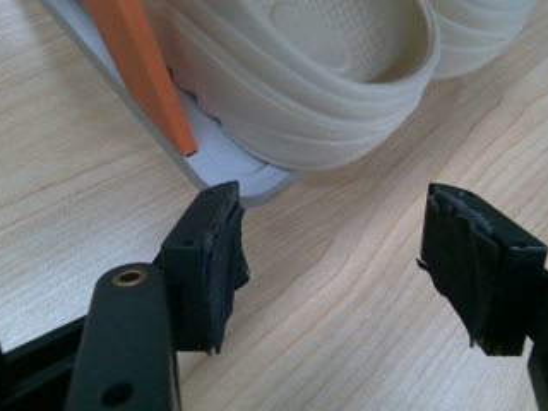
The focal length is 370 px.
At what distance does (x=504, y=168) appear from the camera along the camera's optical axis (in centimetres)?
20.5

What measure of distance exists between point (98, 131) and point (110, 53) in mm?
33

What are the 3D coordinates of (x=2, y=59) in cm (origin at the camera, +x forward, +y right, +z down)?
(16.3, -11.4, -6.2)

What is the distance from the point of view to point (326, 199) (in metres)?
0.172

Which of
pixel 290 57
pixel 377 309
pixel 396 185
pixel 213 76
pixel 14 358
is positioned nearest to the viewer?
pixel 14 358

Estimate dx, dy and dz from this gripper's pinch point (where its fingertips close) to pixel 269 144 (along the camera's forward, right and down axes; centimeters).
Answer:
(3.5, -1.8, -2.6)

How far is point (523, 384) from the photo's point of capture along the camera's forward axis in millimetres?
160

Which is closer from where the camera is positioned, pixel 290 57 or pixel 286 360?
pixel 290 57

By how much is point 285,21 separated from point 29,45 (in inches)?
4.45

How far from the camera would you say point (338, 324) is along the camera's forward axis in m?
0.152

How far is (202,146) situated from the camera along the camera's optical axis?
157 mm

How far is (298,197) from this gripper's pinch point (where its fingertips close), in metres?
0.059

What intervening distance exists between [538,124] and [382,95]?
17.0 centimetres

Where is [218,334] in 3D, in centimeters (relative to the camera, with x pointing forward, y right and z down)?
(8.0, -1.2, 2.8)

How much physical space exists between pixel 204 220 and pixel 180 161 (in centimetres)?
8.1

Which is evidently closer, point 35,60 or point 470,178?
point 35,60

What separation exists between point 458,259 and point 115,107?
150mm

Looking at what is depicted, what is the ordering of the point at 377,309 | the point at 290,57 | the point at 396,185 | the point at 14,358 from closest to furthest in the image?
the point at 14,358, the point at 290,57, the point at 377,309, the point at 396,185

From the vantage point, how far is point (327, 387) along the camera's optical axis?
0.466ft

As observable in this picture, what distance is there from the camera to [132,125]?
0.165 meters

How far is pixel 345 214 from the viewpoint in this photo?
17.1 cm

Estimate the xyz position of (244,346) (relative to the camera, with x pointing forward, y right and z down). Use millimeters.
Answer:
(141, -11, 53)

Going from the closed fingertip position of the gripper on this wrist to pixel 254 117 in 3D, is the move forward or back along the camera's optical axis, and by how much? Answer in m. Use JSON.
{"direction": "forward", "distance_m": 0.027}

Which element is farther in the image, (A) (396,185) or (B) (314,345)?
(A) (396,185)

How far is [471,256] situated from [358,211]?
9.7 centimetres

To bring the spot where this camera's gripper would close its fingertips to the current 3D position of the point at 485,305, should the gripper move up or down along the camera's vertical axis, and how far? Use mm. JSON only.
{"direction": "down", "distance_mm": 18}

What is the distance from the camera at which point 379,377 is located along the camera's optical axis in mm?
148
